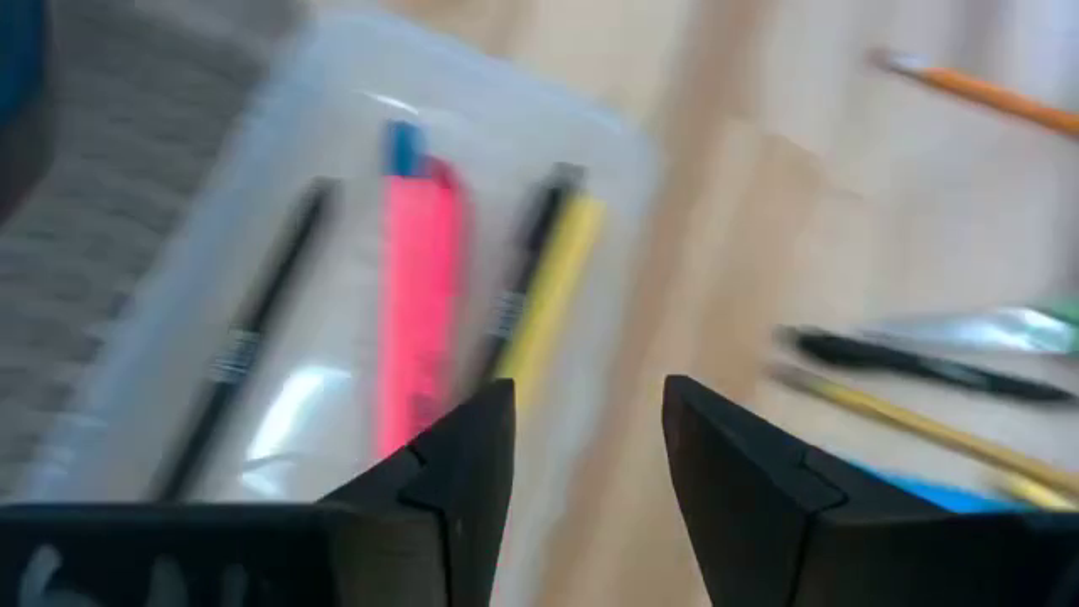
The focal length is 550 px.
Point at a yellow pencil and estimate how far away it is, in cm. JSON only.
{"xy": [543, 285], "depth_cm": 20.6}
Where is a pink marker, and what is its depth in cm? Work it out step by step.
Position in the image: (424, 287)
Edge pixels: (382, 305), (456, 309)
Apparent size = √((456 − 382)² + (309 − 305)²) = 74 px
Physical size ≈ 2.6 cm
Depth = focal length × physical size / apparent size = 550 × 2.6 / 74 = 19.3 cm
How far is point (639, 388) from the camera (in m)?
0.215
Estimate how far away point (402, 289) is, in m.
0.197
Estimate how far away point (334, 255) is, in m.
0.204
